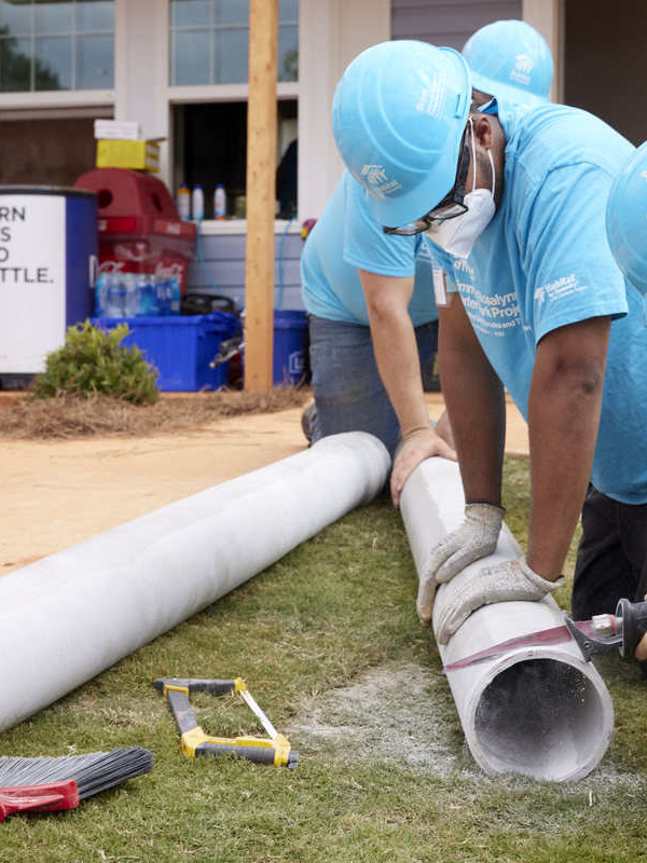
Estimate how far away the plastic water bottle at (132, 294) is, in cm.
698.8
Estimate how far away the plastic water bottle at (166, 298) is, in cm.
717.2
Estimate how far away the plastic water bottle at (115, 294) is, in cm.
698.0
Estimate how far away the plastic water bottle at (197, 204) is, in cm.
747.3
